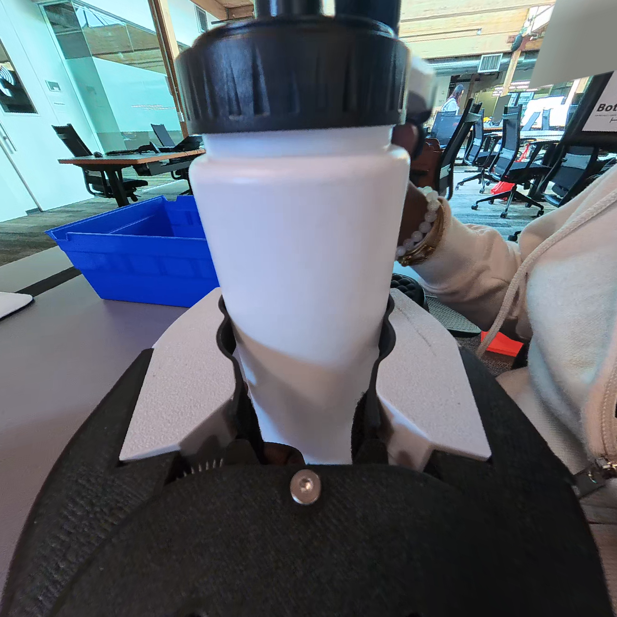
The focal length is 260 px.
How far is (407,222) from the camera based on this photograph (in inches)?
9.14

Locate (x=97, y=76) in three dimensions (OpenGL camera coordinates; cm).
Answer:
(-322.6, 355.5, -395.8)

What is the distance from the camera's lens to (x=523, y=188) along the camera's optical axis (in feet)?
10.730

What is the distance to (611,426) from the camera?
102 millimetres

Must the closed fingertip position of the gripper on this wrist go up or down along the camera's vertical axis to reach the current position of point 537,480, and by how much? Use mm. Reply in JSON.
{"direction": "down", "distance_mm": 45}

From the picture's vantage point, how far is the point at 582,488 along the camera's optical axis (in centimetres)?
13.6

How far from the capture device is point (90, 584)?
3.9 centimetres

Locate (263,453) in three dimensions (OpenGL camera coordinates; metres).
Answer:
(-0.025, -0.081, -0.144)

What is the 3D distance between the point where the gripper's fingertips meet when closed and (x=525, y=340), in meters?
0.279

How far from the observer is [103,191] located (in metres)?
2.852

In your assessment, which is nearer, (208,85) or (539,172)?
(208,85)

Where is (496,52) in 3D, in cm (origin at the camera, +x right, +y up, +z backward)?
(358.2, 487.3, -492.9)

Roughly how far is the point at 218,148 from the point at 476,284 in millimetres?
294

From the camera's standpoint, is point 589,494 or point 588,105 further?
point 588,105

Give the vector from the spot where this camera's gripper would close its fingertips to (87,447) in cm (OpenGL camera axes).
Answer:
(-5.0, -4.2, 8.4)

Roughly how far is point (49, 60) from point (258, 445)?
638.7 cm

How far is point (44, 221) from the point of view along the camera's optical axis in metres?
3.364

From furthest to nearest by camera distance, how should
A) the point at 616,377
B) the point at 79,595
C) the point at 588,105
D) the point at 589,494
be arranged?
the point at 588,105
the point at 589,494
the point at 616,377
the point at 79,595

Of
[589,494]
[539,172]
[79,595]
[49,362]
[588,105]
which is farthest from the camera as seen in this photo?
[539,172]

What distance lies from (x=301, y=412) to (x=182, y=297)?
28.4 centimetres

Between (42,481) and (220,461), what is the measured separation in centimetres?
20.4

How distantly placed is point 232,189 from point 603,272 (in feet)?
0.653

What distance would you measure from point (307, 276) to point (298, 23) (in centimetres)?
5.1

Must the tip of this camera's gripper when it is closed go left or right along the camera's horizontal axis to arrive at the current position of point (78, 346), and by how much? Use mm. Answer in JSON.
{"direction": "left", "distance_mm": 258}

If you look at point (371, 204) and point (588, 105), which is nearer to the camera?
point (371, 204)

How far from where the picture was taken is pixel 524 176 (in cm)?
279.3

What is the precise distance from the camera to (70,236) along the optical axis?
11.90 inches
